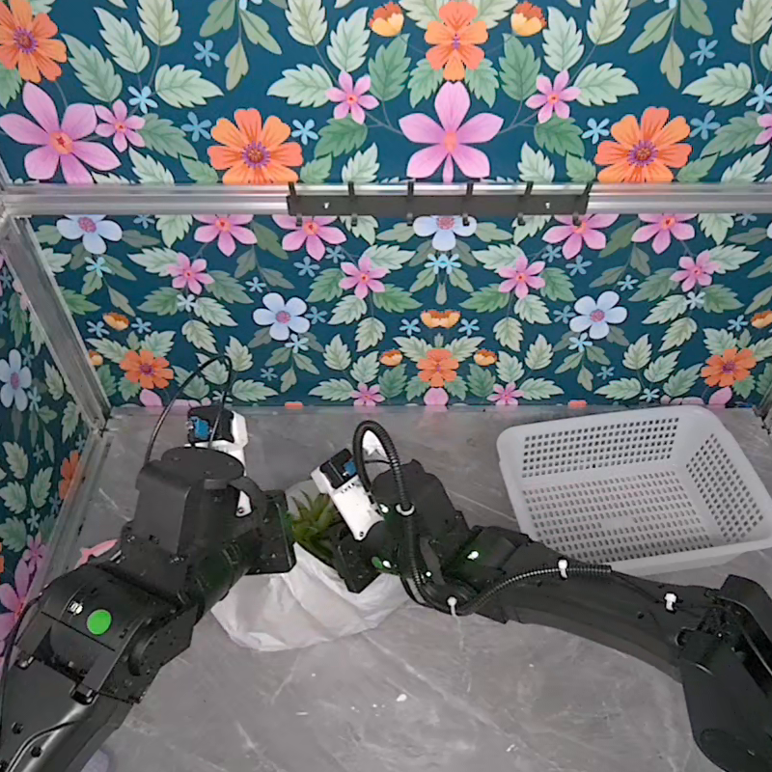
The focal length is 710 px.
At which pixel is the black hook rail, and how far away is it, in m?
(530, 203), 0.931 m
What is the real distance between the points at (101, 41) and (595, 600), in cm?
81.7
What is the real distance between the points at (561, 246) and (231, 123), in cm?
48.1
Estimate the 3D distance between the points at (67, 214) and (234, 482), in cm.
70.6
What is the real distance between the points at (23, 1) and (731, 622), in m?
0.954
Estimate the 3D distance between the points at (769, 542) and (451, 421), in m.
0.530
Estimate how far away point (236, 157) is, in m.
0.919
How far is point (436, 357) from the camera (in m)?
1.182
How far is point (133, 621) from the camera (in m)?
0.430
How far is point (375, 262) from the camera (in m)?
1.049
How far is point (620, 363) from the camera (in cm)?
119.1
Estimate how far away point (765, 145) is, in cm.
90.9
